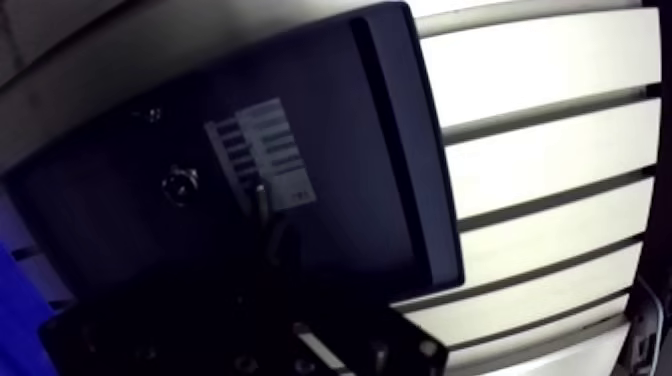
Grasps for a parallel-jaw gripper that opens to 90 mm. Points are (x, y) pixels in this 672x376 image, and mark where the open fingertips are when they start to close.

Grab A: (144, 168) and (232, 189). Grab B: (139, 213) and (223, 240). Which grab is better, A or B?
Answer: A

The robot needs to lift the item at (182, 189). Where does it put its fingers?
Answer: [[154, 152], [217, 205]]

